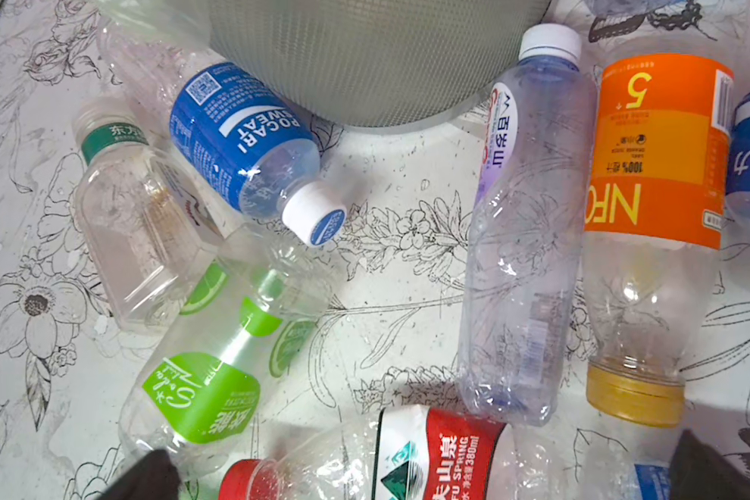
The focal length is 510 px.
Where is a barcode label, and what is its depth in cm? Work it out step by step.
Pixel: (723, 108)
Endpoints: (721, 130), (725, 72)
Size in the image = sqrt((725 - 721)**2 + (130 - 72)**2) = 58 px
Physical size ~ 2.4 cm
Depth = focal length * physical size / size in the image = 510 * 2.4 / 58 = 21.1 cm
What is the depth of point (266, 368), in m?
0.277
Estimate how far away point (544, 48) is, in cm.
27.1
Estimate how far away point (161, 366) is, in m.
0.271
